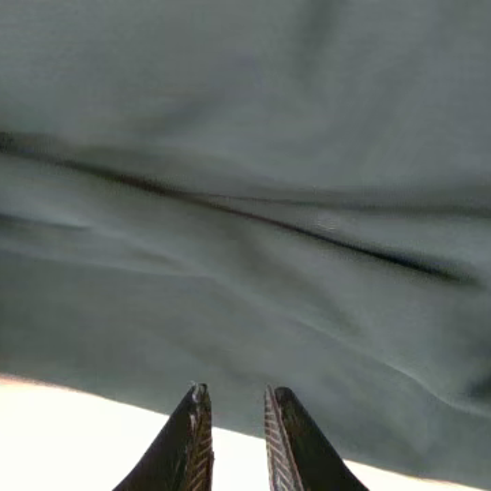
(1) how far is the cloth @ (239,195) off the gripper centerline, left or right?
Solution: Approximately 0.2 inches left.
(2) Would moving the gripper 3 inches in its pointing direction leave it still before the cloth? Write 1 for yes and 0 for no.
Solution: 1
(3) Is the cloth higher or lower than the gripper's aim point in the wrist camera, and by what distance?
Solution: 0.4 inches up.
